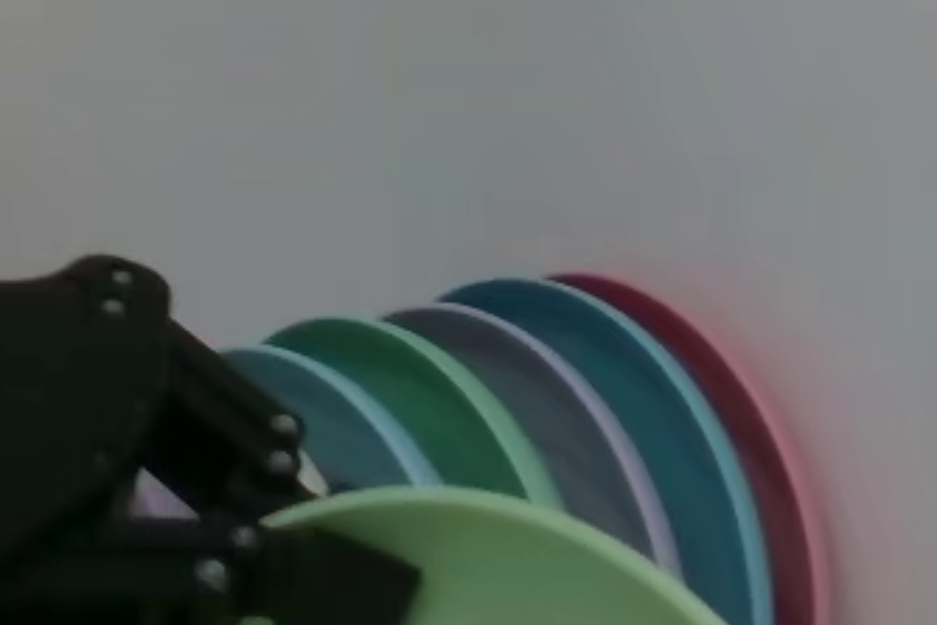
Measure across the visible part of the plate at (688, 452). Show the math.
Physical span ≈ 12.5 cm
Edges: (516, 280), (769, 573)
Span in the image = √((769 - 516)² + (573 - 280)²) = 387 px
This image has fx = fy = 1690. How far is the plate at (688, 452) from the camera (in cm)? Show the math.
Distance from the camera = focal length · physical span / span in the image = 1690 · 12.5 / 387 = 54.6 cm
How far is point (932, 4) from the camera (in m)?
0.51
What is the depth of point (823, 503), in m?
0.56
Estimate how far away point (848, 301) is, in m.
0.54
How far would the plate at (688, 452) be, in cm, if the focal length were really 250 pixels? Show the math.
Distance from the camera = focal length · physical span / span in the image = 250 · 12.5 / 387 = 8.1 cm
